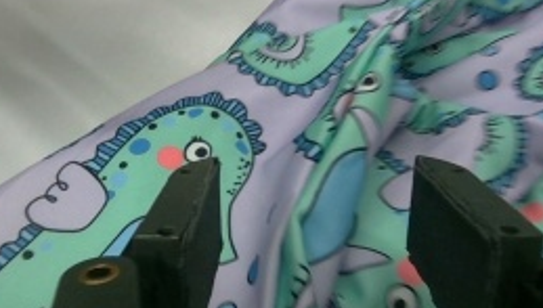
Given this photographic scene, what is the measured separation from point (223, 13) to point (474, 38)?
0.420 ft

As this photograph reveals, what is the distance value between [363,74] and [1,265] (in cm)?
13.9

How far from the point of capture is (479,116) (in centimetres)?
17.4

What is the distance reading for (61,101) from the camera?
0.217 meters

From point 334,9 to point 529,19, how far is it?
0.088m

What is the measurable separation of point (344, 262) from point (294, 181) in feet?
0.105

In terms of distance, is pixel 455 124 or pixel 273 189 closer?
pixel 273 189

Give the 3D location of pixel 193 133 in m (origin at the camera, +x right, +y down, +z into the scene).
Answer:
(-0.029, -0.008, 0.171)

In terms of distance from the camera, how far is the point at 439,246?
0.087 metres

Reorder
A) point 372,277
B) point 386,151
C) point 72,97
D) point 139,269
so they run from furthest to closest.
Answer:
point 72,97 > point 386,151 > point 372,277 > point 139,269

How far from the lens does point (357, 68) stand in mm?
167

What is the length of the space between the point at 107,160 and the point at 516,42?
176mm

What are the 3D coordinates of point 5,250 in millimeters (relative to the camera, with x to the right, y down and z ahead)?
(-90, 33, 154)

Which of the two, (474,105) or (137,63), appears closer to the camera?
(474,105)

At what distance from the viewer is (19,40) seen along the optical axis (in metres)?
0.248

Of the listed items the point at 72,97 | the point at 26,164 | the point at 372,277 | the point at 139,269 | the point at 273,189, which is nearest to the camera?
the point at 139,269

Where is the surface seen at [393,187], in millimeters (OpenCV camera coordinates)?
(44, 12, 162)

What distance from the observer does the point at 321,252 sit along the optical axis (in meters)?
0.136

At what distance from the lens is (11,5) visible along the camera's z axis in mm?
270

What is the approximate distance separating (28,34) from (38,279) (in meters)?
0.162

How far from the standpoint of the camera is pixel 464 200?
82 millimetres

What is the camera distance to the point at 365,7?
203 millimetres
